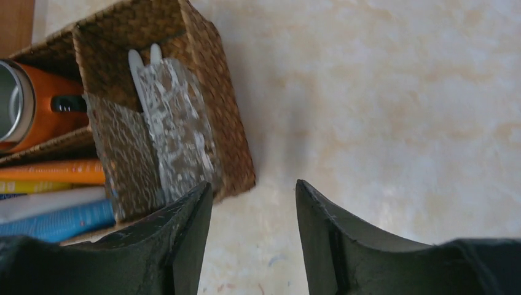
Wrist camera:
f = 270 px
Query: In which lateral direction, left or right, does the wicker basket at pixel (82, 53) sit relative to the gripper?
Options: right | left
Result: left
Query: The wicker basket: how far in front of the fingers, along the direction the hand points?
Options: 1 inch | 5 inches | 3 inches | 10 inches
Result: 5 inches
